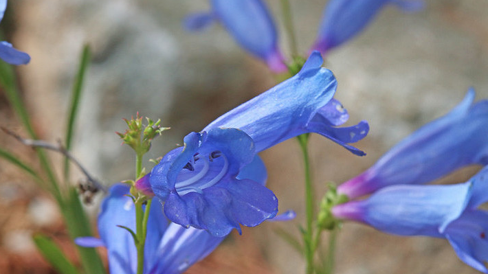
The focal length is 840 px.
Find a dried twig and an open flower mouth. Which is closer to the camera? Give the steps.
Dried twig: pixel (58, 150), depth ≈ 16.3 cm
Open flower mouth: pixel (201, 172), depth ≈ 11.9 cm
Comparison: 11.9 < 16.3
Answer: open flower mouth
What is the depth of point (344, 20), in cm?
22.9
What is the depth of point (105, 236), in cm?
14.8
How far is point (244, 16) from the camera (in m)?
0.233
